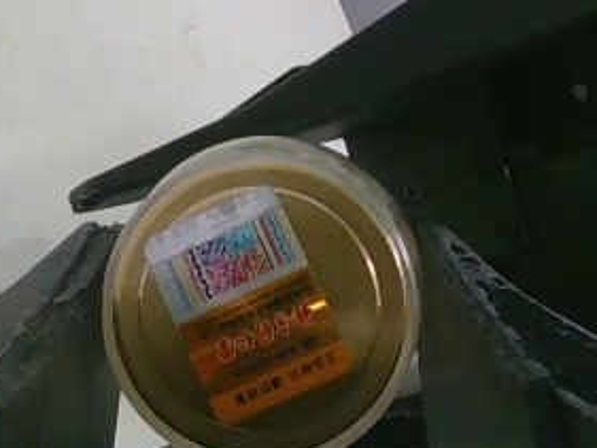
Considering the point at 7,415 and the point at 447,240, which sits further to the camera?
the point at 447,240

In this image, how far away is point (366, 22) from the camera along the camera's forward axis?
26.99 inches

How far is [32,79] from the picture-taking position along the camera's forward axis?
409mm

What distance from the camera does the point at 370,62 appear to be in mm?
162

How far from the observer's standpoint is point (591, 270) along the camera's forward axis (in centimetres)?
16.9

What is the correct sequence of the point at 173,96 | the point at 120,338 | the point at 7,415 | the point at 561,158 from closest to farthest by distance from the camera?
the point at 7,415, the point at 120,338, the point at 561,158, the point at 173,96

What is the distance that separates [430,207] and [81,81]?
289mm

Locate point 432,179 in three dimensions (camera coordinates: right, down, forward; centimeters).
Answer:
(3.0, -1.0, 19.1)

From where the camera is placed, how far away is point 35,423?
0.300 feet

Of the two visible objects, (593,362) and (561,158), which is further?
(561,158)

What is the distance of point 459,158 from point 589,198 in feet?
0.101

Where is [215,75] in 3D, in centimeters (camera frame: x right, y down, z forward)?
(-5.2, -9.3, 51.2)

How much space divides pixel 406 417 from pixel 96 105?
317 millimetres

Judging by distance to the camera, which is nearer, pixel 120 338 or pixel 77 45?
pixel 120 338

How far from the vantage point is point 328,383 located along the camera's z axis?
4.09 inches

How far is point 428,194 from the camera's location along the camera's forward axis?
0.193 m

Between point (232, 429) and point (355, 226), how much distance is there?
29 mm

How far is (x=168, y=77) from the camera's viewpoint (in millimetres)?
481

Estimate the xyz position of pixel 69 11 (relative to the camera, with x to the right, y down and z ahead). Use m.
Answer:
(-0.123, -0.114, 0.436)

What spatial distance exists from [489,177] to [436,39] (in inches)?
1.49

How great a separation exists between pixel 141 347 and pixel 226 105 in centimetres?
42.1

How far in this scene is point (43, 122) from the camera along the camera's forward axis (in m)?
0.408

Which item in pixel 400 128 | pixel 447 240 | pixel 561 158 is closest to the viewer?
pixel 447 240
